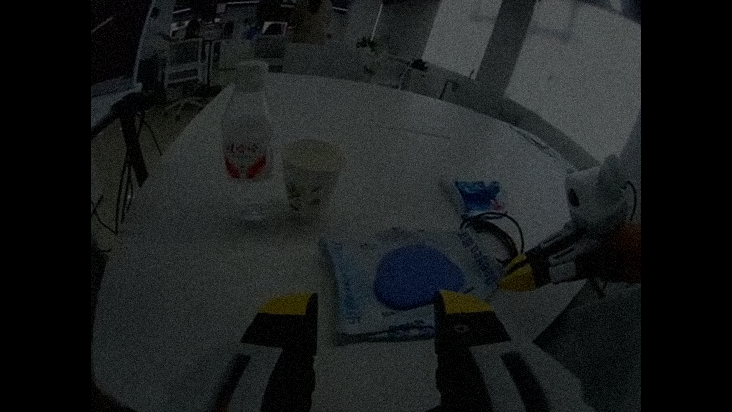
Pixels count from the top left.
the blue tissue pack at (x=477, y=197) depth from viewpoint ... 0.384 m
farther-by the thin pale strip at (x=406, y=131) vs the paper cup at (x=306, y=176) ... 0.373 m
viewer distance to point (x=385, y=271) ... 0.232 m
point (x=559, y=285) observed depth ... 0.271 m
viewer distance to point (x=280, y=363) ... 0.055 m
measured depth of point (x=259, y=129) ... 0.185 m
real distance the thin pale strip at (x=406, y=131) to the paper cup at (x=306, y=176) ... 0.447 m
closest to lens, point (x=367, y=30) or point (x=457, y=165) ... Point (x=457, y=165)
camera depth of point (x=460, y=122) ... 0.897 m
